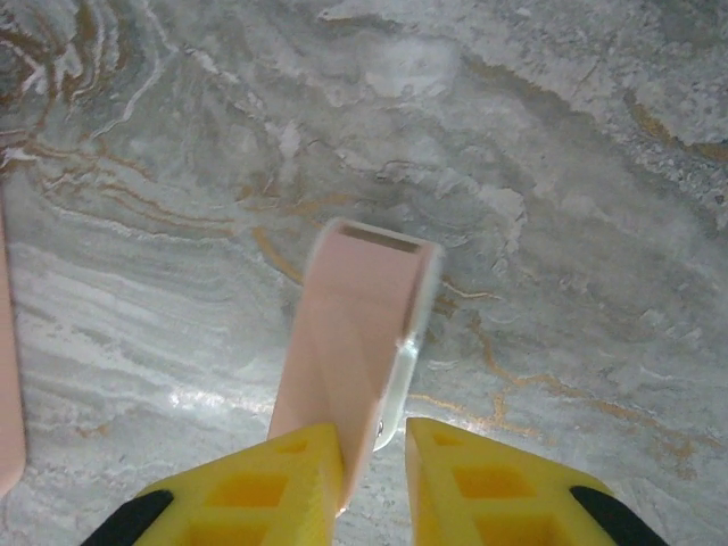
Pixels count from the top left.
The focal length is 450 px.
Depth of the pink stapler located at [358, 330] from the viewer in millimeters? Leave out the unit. 88
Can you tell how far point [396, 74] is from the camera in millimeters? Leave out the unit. 116
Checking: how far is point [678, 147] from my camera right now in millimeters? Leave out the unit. 111
